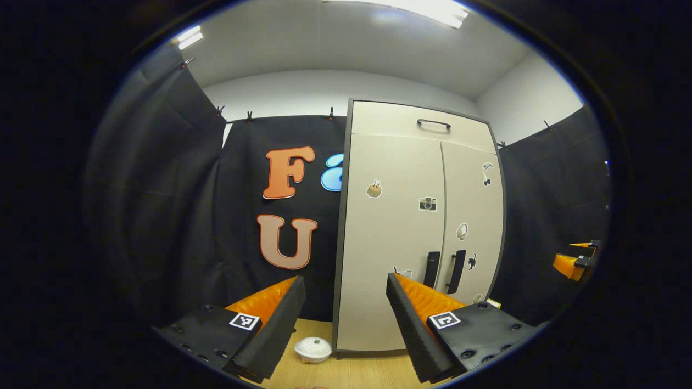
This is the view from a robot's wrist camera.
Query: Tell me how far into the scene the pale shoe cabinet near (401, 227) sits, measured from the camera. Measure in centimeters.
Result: ~44.7 cm
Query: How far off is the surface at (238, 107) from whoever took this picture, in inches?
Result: ~46.8 in
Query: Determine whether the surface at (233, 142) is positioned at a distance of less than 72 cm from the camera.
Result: no
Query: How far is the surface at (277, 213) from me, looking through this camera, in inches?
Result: ~36.0 in
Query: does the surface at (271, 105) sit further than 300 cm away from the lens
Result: no
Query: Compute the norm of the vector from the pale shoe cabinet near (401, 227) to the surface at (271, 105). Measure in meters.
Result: ~1.514 m
